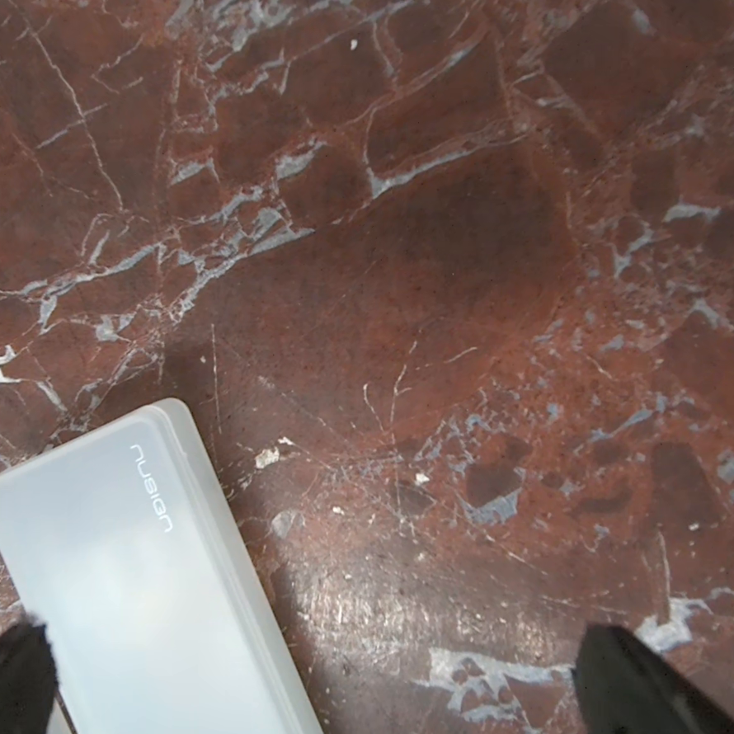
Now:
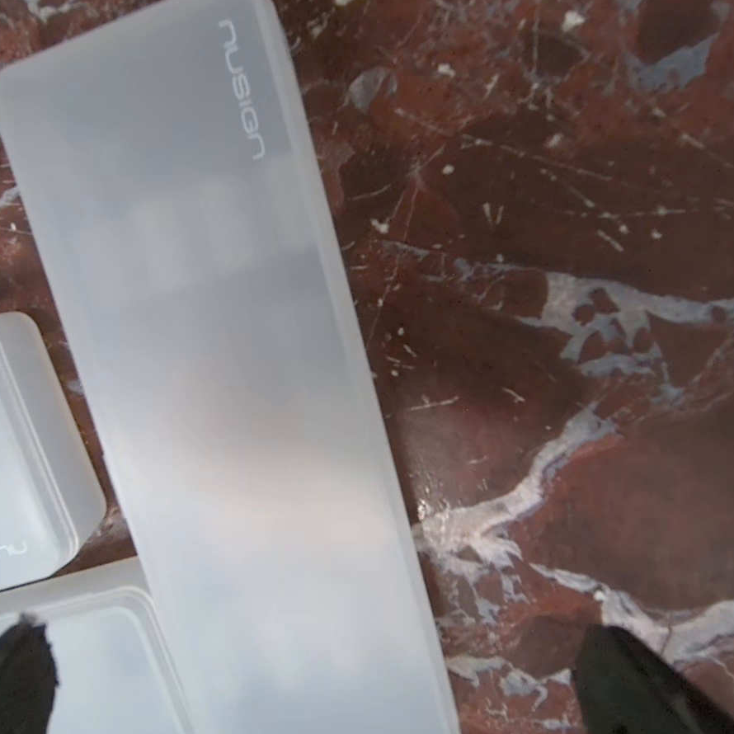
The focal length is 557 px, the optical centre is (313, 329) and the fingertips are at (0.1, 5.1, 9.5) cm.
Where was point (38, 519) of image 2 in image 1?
out of view
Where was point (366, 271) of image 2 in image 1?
[297, 647]
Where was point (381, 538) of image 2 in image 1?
out of view
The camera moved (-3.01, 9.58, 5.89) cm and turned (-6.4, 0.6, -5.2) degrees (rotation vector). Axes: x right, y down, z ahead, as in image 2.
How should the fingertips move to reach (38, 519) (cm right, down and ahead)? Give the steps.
Same point in image 1: out of view, so can't triangulate
Depth by eye ≈ 15.4 cm
Right of the camera ≈ -7.6 cm
Down from the camera ≈ 4.9 cm
From the fingertips = (right, down, depth) − fingertips = (-7.6, 4.9, 15.4) − (0.1, 5.1, 9.5) = (-7.7, -0.2, 5.9) cm
Would the fingertips close on that exact spot? no
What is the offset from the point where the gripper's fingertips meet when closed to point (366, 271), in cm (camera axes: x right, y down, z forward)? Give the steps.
Same point in image 1: (297, 647)
Lens distortion: small, but non-square pixels can throw off triangulation
Depth by eye ≈ 14.8 cm
Right of the camera = (x − centre x) × depth ÷ focal length = (366 − 313) × 14.8 ÷ 557 = 1.4 cm
Down from the camera = (y − centre y) × depth ÷ focal length = (271 − 329) × 14.8 ÷ 557 = -1.5 cm
From the fingertips = (right, down, depth) − fingertips = (1.4, -1.5, 14.8) − (0.1, 5.1, 9.5) = (1.3, -6.6, 5.3) cm
Would the fingertips close on that exact spot? no
